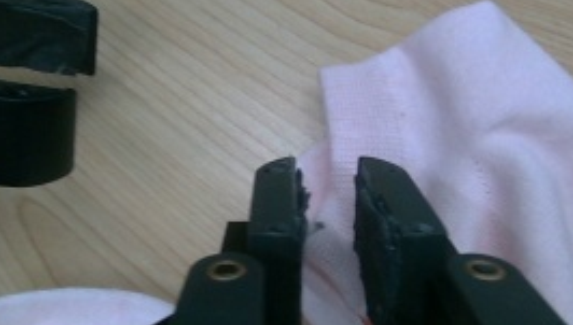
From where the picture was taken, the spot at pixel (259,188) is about 0.087 m away.
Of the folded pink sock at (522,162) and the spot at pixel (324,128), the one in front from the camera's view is the folded pink sock at (522,162).
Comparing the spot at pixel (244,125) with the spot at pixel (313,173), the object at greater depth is the spot at pixel (244,125).
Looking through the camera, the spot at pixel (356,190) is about 0.094 m away.
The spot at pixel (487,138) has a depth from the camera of 0.094 m.
